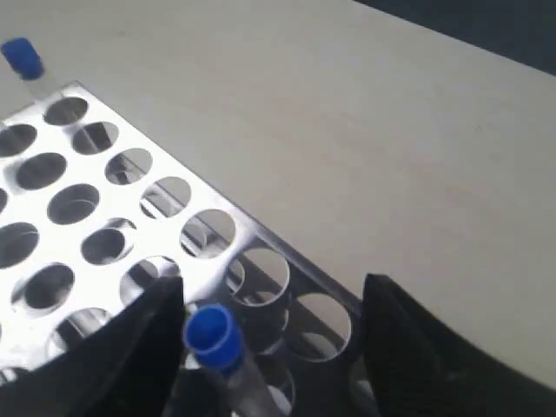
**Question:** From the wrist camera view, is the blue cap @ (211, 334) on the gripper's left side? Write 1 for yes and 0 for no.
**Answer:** 1

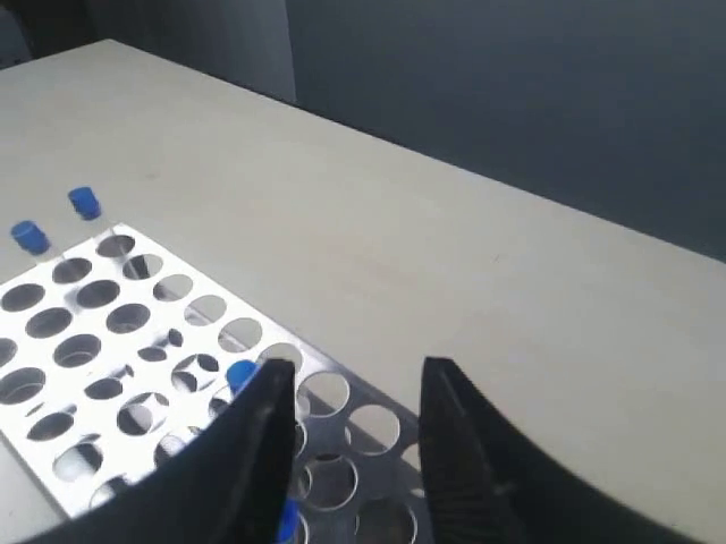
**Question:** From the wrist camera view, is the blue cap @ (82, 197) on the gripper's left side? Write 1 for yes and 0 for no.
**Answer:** 1

